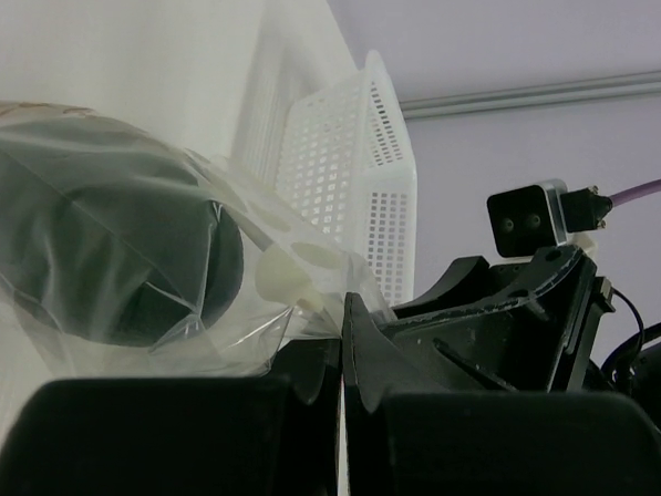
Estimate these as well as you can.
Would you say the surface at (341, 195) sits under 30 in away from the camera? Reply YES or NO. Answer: YES.
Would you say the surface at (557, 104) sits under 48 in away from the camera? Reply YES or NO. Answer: YES.
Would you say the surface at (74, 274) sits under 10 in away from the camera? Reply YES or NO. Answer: YES.
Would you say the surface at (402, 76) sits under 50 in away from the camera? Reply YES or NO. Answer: YES.
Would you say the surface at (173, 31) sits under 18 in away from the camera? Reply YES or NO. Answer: YES.
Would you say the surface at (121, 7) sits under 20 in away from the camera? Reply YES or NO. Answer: YES.
